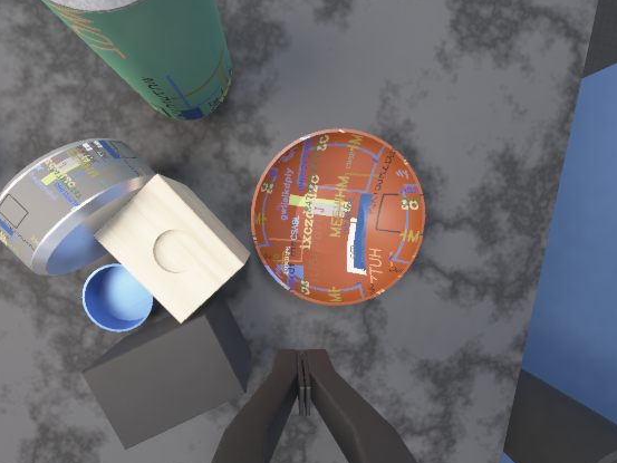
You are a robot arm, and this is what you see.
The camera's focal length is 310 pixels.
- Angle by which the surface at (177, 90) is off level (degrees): 90°
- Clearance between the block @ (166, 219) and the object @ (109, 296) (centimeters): 1.2 centimeters
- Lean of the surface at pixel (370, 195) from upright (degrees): 54°
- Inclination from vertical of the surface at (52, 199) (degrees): 80°
